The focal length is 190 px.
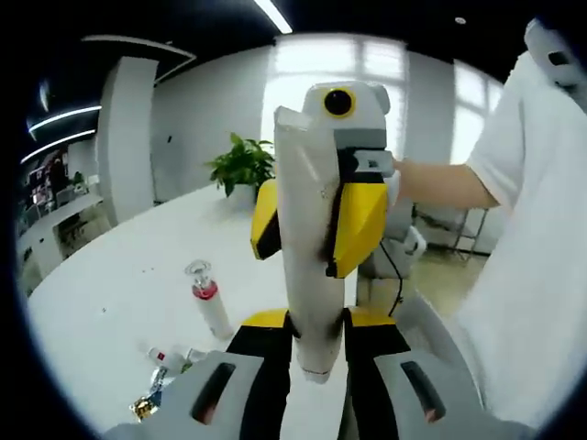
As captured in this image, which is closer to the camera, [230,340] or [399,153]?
[230,340]

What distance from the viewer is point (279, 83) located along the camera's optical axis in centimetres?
186.8

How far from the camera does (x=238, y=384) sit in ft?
0.15

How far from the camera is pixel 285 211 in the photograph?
0.08 m

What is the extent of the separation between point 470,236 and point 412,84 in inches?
73.59

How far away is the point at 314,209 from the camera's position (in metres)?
0.07

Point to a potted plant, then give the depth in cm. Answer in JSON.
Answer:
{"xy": [240, 165], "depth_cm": 87.9}

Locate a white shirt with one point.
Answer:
[532,275]

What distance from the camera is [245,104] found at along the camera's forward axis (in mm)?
2005

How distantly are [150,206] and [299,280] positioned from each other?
10.693ft

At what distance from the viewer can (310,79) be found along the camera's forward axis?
5.908ft

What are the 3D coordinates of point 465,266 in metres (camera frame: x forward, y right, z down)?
(1.891, 1.973, 0.523)

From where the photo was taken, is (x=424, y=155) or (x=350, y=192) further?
(x=424, y=155)

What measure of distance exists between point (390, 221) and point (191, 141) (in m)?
2.79

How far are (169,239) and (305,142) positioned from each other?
30.42 inches

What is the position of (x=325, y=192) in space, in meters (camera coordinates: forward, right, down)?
(0.075, 0.005, -0.013)

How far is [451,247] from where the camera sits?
213.7cm

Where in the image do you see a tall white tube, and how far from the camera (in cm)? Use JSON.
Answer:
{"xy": [307, 293], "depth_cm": 8.5}

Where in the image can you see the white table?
[110, 284]

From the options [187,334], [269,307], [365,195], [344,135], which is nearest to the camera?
[365,195]

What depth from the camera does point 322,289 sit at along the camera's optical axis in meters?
0.09
